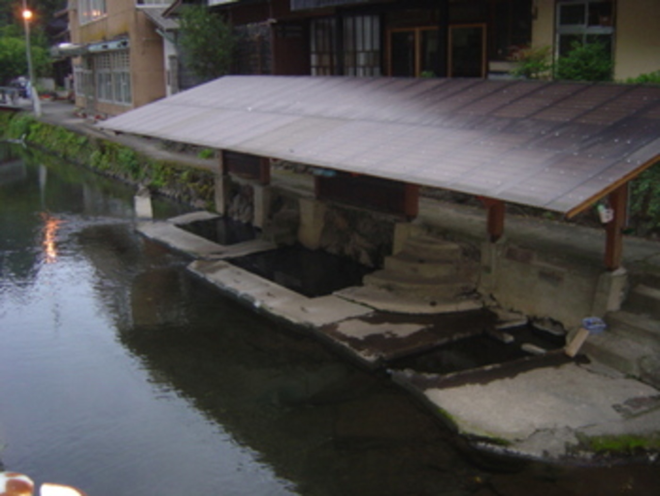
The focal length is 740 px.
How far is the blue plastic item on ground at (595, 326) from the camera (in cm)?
1082.0
